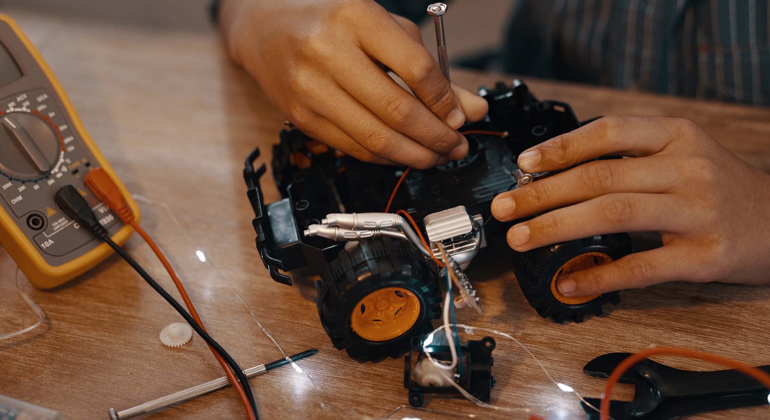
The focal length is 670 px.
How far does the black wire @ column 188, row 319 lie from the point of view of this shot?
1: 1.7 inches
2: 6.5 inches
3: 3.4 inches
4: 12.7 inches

4

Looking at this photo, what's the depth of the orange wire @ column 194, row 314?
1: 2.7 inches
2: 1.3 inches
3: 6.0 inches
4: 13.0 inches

4

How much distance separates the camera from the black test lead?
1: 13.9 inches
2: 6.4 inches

1

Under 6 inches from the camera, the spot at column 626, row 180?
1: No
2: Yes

1

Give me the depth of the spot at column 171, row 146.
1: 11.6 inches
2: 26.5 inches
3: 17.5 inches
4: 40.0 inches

3

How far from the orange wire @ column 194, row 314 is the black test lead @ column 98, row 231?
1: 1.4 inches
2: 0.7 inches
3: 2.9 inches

3

